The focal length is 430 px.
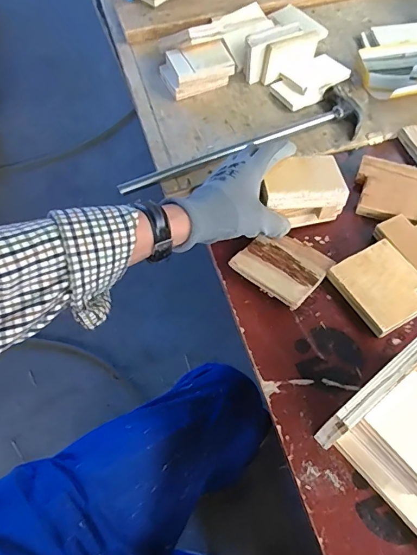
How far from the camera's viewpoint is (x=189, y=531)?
88.9 centimetres

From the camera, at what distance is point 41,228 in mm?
352

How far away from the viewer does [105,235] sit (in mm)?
366

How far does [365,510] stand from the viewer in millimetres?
377

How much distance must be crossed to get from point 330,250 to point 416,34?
43.9 centimetres

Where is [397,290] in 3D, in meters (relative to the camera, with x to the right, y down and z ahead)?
(0.204, 0.014, 0.467)

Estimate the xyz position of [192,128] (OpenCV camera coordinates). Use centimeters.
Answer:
(-2.4, -22.2, 63.9)

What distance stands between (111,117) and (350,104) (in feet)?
3.513

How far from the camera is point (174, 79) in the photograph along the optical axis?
2.184 ft

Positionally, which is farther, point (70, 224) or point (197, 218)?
point (197, 218)

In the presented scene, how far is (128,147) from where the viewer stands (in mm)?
1518

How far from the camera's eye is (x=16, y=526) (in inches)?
17.99

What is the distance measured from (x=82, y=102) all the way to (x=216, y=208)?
136.9cm

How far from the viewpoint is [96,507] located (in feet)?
1.569

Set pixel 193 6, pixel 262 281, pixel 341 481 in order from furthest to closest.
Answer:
1. pixel 193 6
2. pixel 262 281
3. pixel 341 481

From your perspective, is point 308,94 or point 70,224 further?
point 308,94

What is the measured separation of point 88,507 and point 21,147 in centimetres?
129.4

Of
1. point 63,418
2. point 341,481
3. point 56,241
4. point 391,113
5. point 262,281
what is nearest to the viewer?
point 56,241

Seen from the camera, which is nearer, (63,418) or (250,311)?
(250,311)

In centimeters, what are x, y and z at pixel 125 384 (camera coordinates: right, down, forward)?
(-21.4, 27.4, 111.0)

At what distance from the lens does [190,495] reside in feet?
1.827

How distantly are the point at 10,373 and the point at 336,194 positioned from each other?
0.940 metres

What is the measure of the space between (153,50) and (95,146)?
32.79 inches
